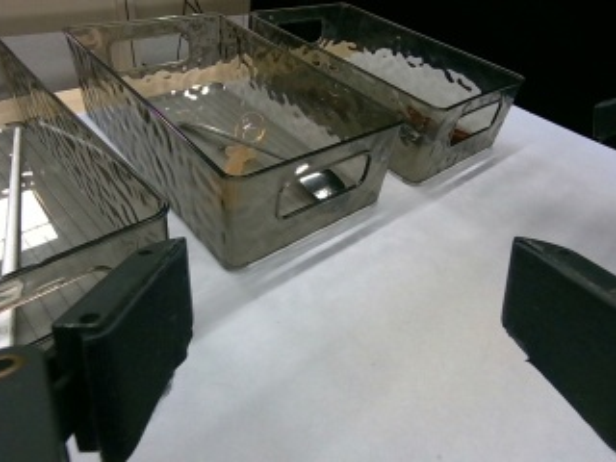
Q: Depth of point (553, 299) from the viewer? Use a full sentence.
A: The distance between the camera and point (553, 299) comes out to 2.9 inches.
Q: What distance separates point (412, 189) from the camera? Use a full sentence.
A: Seen from the camera, point (412, 189) lies at a depth of 14.8 inches.
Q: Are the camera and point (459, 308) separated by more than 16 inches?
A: No.
